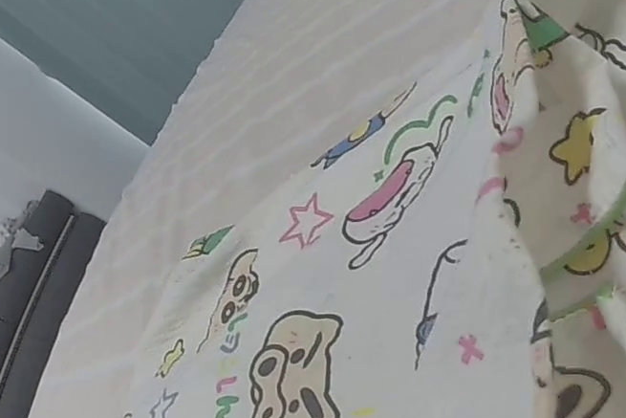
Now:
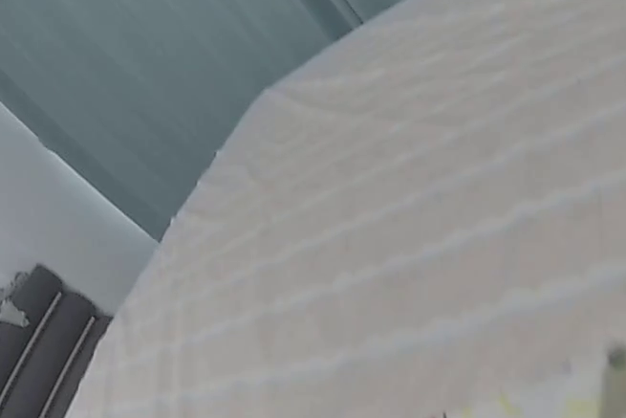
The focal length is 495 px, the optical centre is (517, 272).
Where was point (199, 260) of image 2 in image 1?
[199, 118]
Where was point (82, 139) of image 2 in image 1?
[85, 60]
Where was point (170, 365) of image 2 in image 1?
[168, 203]
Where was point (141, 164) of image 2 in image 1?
[145, 78]
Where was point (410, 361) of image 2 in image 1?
[390, 96]
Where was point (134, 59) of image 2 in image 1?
out of view
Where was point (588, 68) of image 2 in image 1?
out of view
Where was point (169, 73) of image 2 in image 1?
out of view
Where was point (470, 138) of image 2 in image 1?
out of view
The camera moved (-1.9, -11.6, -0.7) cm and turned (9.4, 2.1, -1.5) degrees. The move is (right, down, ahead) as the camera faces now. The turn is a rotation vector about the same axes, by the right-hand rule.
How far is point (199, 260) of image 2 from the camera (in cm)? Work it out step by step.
Match in image 1: (199, 118)
Lens distortion: too large to triangulate
Depth: about 65.5 cm
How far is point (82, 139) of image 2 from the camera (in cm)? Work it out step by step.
Match in image 1: (85, 60)
Lens distortion: too large to triangulate
Depth: about 163.3 cm
